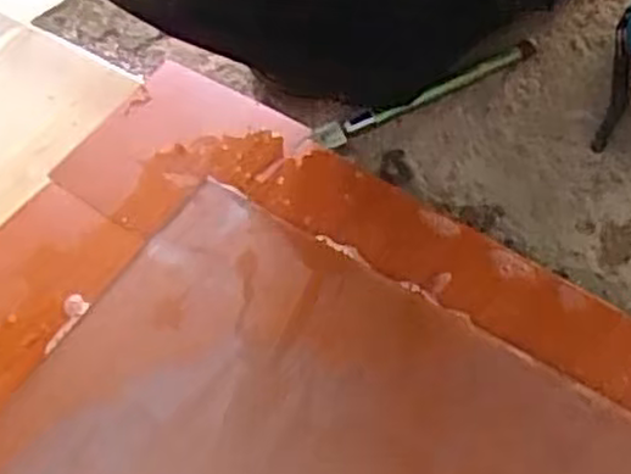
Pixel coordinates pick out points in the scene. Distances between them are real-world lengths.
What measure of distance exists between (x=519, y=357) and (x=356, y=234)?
11.3 centimetres

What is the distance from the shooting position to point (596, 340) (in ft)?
1.361

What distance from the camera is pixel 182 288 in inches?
17.98

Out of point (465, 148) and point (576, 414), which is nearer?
point (576, 414)

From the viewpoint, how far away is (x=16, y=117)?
1.849 feet

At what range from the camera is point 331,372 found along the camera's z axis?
1.375 ft

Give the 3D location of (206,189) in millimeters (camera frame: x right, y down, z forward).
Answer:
(-61, -27, 494)

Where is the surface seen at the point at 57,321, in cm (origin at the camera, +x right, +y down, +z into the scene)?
(-13.3, 4.4, 45.7)

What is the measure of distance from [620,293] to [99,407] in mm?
281

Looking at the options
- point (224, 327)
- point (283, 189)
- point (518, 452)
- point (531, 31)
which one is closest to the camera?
point (518, 452)

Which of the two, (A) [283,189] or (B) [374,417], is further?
(A) [283,189]

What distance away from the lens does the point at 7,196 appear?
520 mm

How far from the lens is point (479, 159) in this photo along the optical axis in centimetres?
52.0

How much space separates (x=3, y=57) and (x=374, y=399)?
1.173 feet

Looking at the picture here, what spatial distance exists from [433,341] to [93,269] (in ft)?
0.621

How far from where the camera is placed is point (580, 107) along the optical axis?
0.538 meters

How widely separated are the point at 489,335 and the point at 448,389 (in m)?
0.036

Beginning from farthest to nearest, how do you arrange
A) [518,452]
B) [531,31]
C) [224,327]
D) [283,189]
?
[531,31]
[283,189]
[224,327]
[518,452]

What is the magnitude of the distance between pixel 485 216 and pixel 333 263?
0.103 m

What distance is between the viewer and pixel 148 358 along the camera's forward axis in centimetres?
43.8

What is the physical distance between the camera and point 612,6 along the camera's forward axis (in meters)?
0.585

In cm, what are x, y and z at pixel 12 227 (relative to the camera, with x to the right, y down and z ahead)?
(-17.0, -0.5, 50.1)

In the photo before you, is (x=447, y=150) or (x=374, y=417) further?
(x=447, y=150)
